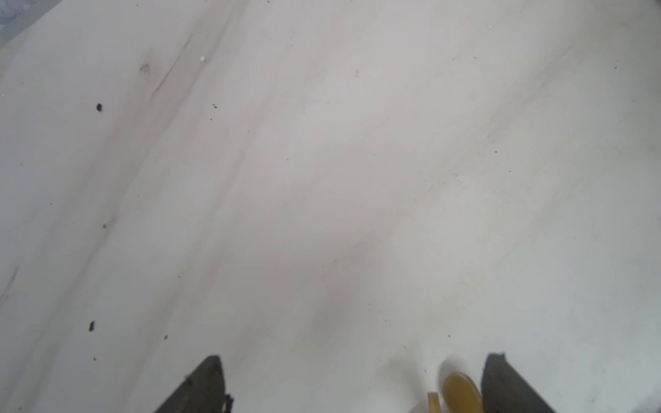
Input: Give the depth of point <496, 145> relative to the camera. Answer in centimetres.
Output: Approx. 15.6 cm
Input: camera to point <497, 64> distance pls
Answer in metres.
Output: Approx. 0.162 m
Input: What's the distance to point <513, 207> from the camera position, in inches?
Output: Approx. 5.9 in
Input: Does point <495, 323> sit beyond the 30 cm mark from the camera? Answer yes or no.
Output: No
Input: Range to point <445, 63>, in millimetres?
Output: Approx. 167 mm
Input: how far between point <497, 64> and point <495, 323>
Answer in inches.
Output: Approx. 4.5 in
